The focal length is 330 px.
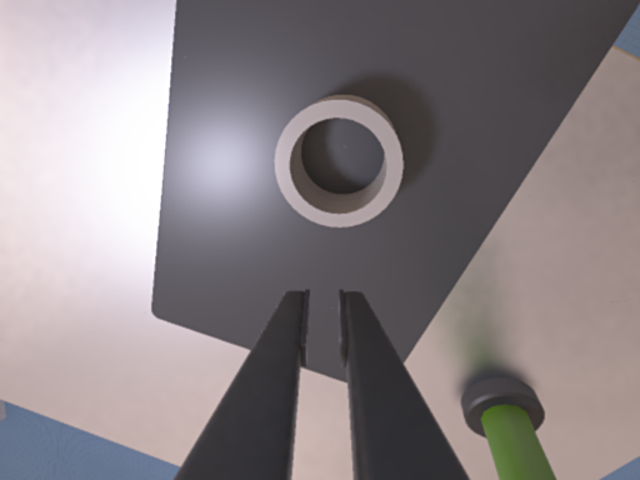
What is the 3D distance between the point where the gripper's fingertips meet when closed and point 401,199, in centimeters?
21.9

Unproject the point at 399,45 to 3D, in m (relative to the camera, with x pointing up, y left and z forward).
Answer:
(0.150, -0.061, 0.256)

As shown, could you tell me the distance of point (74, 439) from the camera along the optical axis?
6.574ft

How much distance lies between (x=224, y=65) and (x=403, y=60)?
147mm

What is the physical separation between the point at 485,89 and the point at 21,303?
0.612 meters

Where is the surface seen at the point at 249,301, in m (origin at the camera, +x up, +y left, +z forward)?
(-0.074, 0.084, 0.396)

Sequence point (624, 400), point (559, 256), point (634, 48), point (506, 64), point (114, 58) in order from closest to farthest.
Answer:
1. point (506, 64)
2. point (114, 58)
3. point (559, 256)
4. point (624, 400)
5. point (634, 48)

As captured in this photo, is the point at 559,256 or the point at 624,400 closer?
the point at 559,256

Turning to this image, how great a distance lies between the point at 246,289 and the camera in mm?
388

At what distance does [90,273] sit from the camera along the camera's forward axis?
1.358 feet

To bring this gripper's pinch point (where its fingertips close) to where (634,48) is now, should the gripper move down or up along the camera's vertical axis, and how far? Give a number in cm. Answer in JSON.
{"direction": "up", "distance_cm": 47.6}

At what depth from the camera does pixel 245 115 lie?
296mm

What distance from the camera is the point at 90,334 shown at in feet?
1.535

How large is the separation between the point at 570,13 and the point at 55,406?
840 millimetres

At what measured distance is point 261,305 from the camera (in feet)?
1.298

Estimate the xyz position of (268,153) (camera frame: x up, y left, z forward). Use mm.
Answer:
(81, 48, 309)

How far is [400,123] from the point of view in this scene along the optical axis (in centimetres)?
28.1

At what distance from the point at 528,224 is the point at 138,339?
0.494 m

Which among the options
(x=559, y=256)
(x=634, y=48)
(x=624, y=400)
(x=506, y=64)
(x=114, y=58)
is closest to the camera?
(x=506, y=64)

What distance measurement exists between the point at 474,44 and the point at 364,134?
0.103m

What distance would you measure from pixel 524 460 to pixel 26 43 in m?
0.612

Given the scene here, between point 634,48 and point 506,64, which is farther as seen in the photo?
point 634,48

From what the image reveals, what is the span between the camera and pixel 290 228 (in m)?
0.342

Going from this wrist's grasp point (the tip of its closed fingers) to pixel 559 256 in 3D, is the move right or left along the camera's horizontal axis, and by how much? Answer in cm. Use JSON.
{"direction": "right", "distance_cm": 22.9}

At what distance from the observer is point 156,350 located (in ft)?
1.523

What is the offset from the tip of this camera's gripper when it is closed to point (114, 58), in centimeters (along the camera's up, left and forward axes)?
(18.1, 18.3, 17.7)

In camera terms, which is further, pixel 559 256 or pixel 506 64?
pixel 559 256
